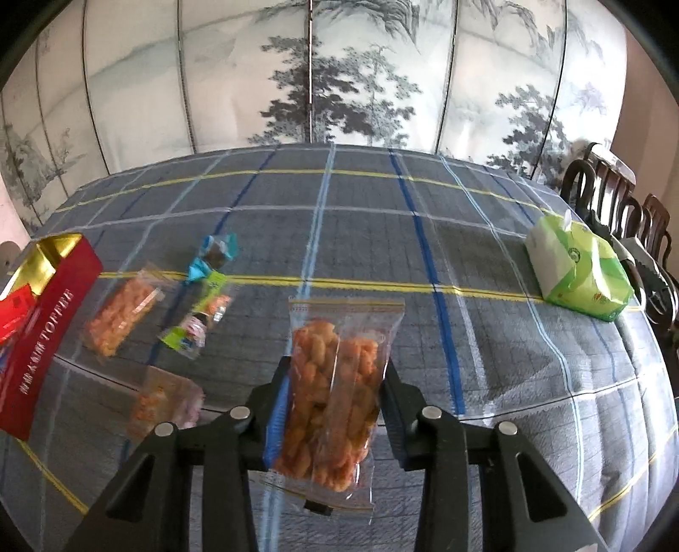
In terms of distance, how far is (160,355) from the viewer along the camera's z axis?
0.153 meters

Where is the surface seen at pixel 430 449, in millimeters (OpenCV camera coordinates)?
(28, 46, 63)

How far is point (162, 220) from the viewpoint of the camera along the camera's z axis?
0.268 meters

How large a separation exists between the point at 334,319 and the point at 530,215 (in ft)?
1.270

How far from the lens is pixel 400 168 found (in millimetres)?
369

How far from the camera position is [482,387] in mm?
145

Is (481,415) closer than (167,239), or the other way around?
(481,415)

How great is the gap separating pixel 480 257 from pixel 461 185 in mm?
182

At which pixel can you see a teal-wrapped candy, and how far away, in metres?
[214, 254], 0.194 metres

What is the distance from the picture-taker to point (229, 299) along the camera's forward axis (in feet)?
0.613

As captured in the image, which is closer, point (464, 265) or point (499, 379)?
point (499, 379)

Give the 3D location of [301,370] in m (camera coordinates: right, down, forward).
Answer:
(-0.014, 0.032, 0.105)

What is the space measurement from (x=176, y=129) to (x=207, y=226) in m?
0.914

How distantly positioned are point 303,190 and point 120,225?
27.1 cm

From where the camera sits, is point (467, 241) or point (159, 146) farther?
point (159, 146)

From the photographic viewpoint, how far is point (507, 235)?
265 mm

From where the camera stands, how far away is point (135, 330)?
165 mm

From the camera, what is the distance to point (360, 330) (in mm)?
113
